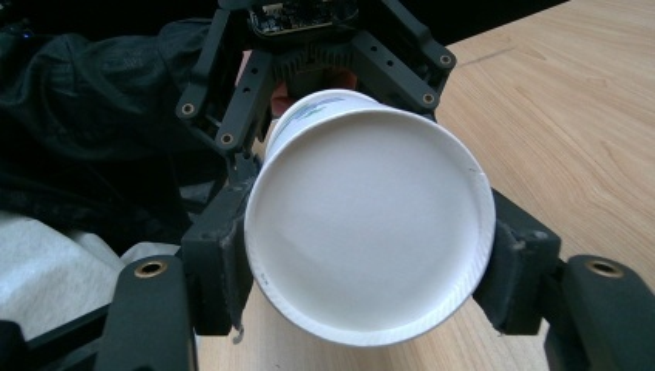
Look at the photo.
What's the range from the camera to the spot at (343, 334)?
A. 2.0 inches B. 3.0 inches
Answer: B
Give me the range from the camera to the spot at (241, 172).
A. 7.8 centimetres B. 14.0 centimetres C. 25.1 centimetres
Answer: B
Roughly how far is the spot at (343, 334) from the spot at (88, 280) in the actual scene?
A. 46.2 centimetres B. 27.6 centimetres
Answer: B
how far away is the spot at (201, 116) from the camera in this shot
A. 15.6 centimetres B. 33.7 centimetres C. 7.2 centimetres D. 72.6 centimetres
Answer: A
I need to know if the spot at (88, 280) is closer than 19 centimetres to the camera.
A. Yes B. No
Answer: B
